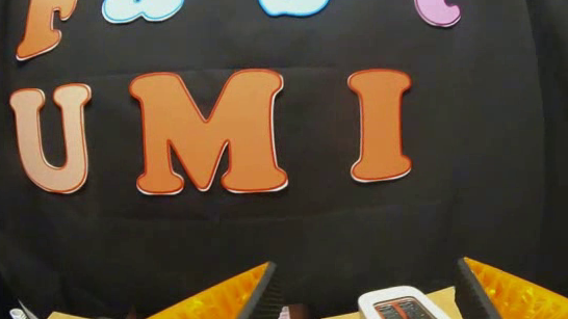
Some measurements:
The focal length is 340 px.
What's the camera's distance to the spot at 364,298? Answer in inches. 22.3 in.
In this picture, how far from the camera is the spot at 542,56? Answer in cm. 80.6 cm.
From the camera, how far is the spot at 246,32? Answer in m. 0.746 m.
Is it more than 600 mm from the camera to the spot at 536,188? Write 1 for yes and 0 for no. 1
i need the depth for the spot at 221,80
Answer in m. 0.740 m.
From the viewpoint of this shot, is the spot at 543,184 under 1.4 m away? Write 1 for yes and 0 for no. 1
